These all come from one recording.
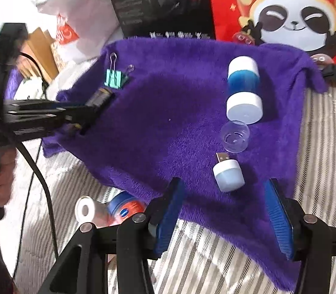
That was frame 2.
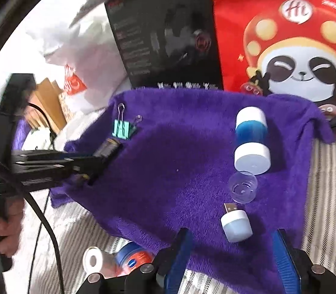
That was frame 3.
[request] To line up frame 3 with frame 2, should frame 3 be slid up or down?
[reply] Up
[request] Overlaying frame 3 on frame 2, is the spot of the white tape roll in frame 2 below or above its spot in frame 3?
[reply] Above
